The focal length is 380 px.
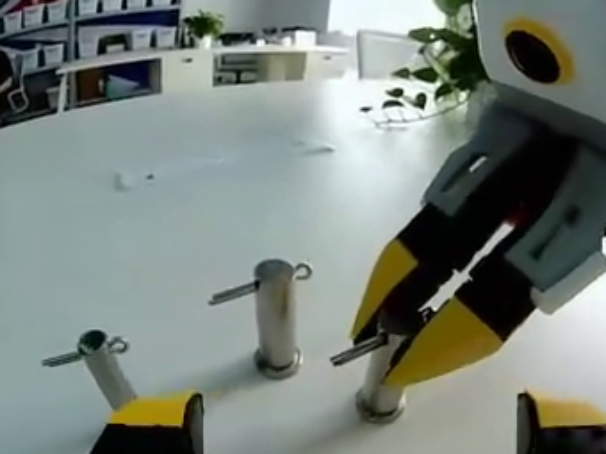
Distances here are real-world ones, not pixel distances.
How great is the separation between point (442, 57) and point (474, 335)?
72.2 centimetres

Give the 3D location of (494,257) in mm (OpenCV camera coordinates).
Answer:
(71, 11, 128)

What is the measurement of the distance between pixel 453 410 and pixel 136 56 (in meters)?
3.394

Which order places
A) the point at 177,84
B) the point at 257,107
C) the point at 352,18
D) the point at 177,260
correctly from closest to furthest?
the point at 177,260, the point at 257,107, the point at 177,84, the point at 352,18

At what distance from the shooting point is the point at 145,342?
0.210 m

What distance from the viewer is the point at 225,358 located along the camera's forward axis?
0.671 ft

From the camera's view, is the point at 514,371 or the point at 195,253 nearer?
the point at 514,371

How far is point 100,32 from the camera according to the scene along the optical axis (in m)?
3.865

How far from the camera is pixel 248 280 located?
0.268 metres

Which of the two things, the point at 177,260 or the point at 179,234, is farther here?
the point at 179,234

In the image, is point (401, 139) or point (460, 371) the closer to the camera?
point (460, 371)

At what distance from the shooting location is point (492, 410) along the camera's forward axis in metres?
0.169

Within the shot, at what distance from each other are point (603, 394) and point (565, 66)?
20.5cm

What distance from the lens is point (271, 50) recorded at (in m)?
3.098

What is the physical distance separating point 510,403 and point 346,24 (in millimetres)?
4327

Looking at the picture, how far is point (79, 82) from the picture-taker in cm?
388.0

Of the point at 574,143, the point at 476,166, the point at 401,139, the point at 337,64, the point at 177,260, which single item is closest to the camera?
the point at 574,143

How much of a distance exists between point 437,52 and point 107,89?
15.204ft

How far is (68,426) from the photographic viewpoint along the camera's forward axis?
0.151 meters

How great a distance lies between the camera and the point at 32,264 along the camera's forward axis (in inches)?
10.52

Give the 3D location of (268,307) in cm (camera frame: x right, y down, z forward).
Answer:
(-1.7, 3.7, 17.3)

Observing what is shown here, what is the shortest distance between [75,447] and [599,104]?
262mm

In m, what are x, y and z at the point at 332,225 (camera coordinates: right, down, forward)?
(0.026, -0.002, 0.340)
